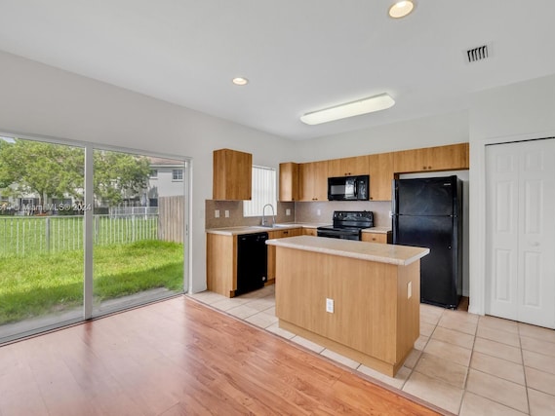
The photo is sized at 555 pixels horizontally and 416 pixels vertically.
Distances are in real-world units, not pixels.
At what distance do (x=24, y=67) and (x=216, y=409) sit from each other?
3.44 m

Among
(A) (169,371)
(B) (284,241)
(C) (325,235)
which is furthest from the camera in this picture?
(C) (325,235)

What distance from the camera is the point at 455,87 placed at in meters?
3.10

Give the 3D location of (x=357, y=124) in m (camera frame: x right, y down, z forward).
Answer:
(1.39, -1.46, 4.64)

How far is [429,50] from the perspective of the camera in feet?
7.78

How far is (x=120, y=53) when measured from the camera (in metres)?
2.49

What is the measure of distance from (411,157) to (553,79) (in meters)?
1.66

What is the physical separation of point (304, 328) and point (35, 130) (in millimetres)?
3290

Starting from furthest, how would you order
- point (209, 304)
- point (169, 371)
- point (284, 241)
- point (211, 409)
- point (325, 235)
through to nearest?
point (325, 235) > point (209, 304) > point (284, 241) > point (169, 371) > point (211, 409)

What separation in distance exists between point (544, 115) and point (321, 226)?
10.4ft

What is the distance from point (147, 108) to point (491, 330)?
4762 millimetres

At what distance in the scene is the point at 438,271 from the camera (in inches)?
136

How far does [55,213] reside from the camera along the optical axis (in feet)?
9.47

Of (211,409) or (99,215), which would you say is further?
(99,215)

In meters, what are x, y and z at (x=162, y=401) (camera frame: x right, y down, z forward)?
(-0.78, 1.31, 1.82)

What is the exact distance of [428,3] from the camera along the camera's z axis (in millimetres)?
1824

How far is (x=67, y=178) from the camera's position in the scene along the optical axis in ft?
9.74

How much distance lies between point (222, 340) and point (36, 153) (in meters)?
2.70

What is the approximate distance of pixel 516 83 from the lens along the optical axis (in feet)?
9.75

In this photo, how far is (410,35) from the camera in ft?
7.13

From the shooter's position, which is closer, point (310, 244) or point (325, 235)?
point (310, 244)

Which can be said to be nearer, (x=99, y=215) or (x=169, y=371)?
(x=169, y=371)

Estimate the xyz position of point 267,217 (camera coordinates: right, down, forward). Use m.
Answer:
(-0.20, 0.20, 5.39)
